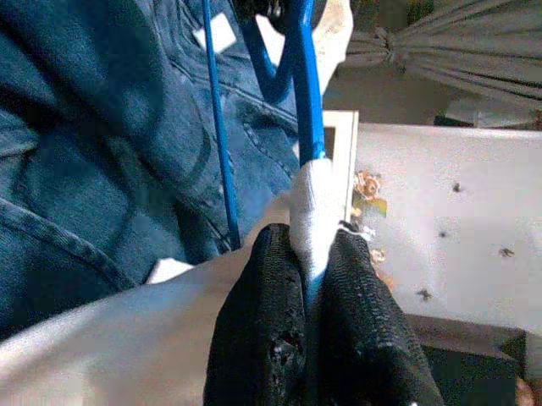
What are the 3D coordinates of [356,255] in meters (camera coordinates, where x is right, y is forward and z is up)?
(0.018, 0.073, -0.012)

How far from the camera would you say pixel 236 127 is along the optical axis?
11.45 inches

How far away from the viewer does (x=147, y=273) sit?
7.24 inches

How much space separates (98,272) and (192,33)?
0.19 metres

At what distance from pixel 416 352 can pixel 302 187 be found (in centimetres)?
3.9

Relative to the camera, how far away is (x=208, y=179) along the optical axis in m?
0.19

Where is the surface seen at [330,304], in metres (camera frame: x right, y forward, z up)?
(0.012, 0.067, -0.021)

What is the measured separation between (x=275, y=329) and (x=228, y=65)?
0.817ft

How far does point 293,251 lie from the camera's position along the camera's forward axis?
0.08m

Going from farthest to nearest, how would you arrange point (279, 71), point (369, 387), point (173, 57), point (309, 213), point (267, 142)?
1. point (267, 142)
2. point (173, 57)
3. point (279, 71)
4. point (309, 213)
5. point (369, 387)

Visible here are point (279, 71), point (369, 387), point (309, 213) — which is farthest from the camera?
point (279, 71)

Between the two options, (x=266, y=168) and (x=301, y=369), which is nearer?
(x=301, y=369)

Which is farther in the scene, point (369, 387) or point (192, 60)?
point (192, 60)

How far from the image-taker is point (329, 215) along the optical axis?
0.251 feet

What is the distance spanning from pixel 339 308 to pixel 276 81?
109 mm

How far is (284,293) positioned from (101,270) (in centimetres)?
10.9

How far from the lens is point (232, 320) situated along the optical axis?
0.06 m

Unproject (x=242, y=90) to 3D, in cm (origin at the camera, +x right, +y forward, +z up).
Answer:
(-2.3, 27.5, 8.7)

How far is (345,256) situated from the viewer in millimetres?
73

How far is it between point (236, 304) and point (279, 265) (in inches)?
0.46

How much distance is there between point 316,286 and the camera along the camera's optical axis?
0.07m

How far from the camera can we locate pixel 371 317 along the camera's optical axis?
0.06 m
